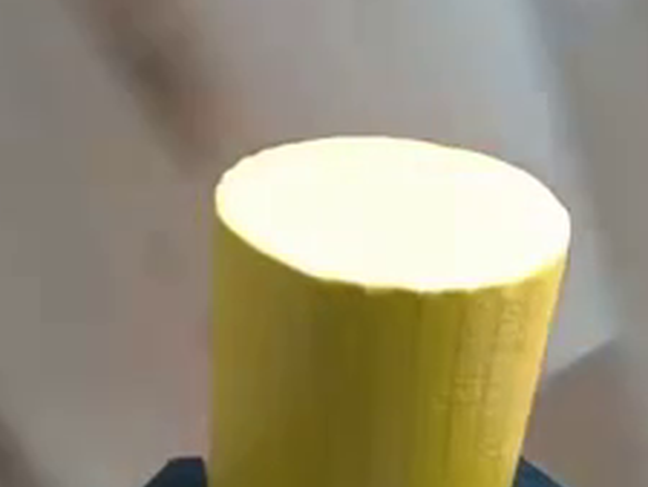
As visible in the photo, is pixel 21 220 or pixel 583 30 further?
pixel 583 30

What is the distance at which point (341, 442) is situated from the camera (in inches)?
2.83

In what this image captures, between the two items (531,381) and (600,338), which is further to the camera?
(600,338)

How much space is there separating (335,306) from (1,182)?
0.06 meters

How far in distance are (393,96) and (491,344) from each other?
6.7 centimetres

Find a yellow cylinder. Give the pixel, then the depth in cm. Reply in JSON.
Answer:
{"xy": [370, 465], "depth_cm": 7.2}

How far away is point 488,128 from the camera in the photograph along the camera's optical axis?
0.14 meters

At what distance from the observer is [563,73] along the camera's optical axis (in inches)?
5.53

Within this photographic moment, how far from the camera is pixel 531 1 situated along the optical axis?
0.14 metres

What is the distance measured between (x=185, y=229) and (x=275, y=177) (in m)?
0.04

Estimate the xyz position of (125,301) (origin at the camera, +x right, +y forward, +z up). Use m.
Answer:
(-0.027, 0.123, -0.008)

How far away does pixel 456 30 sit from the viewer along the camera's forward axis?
0.13m

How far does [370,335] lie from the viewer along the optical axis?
0.223ft

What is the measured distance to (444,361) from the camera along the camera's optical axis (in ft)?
0.23

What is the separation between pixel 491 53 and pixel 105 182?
5.7cm

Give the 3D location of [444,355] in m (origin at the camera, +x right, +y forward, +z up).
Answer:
(0.009, 0.069, -0.008)

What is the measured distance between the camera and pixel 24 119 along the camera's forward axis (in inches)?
4.46
